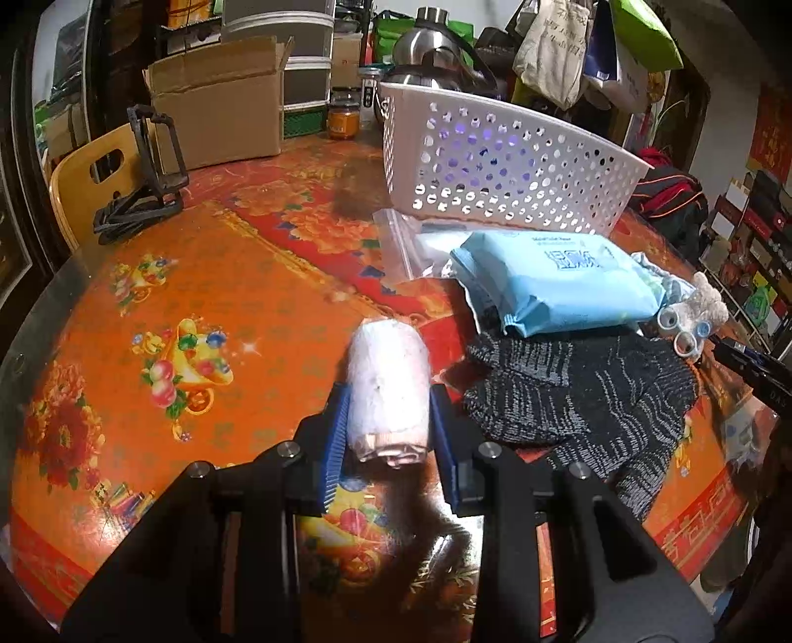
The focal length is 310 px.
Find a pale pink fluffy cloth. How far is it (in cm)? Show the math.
Position in the image: (389, 374)
Endpoints: (351, 391), (428, 394)
Size in the image = sqrt((428 - 351)^2 + (394 - 391)^2) = 77 px
Actual size ≈ 2.9 cm
Distance from the camera = focal length * actual size / size in the image = 310 * 2.9 / 77 = 11.7 cm
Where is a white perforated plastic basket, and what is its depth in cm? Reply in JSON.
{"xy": [460, 155], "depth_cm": 22.0}
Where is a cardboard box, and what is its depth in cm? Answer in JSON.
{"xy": [221, 92], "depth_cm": 30.2}
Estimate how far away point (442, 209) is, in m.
0.26
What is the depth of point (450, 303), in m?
0.20
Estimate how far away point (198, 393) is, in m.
0.13
